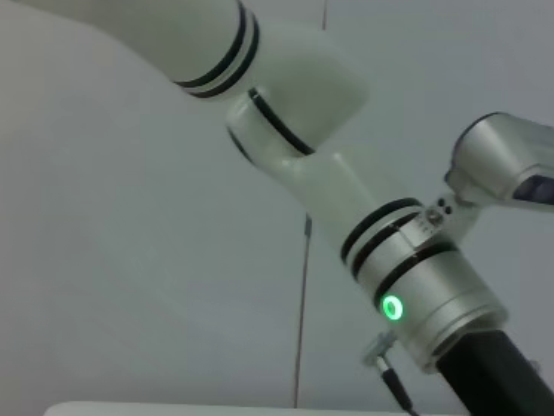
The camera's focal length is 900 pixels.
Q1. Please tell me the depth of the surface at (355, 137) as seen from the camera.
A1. approx. 0.760 m

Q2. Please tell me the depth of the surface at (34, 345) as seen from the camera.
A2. approx. 0.765 m

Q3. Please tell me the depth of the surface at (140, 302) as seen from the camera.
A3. approx. 0.766 m

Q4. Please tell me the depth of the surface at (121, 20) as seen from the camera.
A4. approx. 0.444 m

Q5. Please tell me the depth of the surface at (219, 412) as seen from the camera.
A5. approx. 0.761 m

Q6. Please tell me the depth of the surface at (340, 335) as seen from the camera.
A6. approx. 0.783 m

